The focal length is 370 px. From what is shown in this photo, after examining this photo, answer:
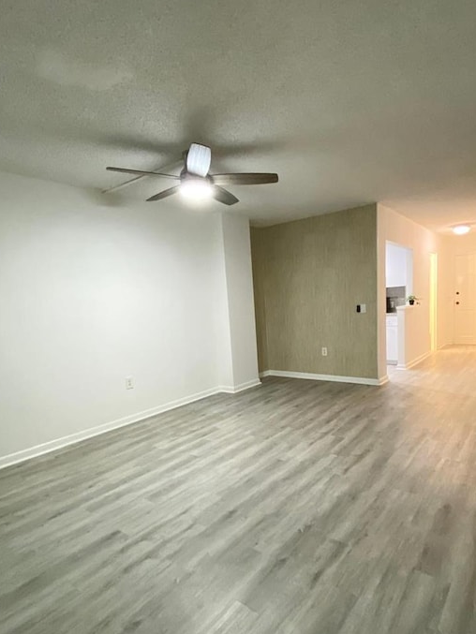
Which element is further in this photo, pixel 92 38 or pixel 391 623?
pixel 92 38

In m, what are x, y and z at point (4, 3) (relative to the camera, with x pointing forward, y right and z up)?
(1.61, -0.91, 1.22)

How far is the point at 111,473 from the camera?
2946 millimetres

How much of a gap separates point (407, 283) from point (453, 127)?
162 inches

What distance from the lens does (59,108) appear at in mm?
2387

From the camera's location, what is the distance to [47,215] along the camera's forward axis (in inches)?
144

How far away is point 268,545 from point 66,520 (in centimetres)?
133

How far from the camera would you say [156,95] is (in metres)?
2.28

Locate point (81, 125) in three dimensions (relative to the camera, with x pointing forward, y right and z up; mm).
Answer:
(2613, -1030, 1255)

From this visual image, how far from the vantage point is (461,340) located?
8.27m

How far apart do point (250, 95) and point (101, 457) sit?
3043 mm

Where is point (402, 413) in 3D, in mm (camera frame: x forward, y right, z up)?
(3883, 1802, -1062)

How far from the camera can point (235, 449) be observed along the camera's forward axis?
10.6ft

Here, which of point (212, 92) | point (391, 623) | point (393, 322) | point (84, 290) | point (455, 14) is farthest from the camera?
point (393, 322)

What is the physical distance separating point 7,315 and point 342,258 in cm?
416

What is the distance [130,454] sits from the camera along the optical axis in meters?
3.29

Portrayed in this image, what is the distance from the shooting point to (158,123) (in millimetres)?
2609

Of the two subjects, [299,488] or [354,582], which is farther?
[299,488]

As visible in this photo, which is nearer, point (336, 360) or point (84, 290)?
point (84, 290)

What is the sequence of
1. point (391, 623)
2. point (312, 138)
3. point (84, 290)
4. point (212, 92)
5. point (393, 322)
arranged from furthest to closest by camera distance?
point (393, 322), point (84, 290), point (312, 138), point (212, 92), point (391, 623)

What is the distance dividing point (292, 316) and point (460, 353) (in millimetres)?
3812

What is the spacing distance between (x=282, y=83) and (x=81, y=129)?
1.40 meters

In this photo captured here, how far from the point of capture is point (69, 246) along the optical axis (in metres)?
3.80
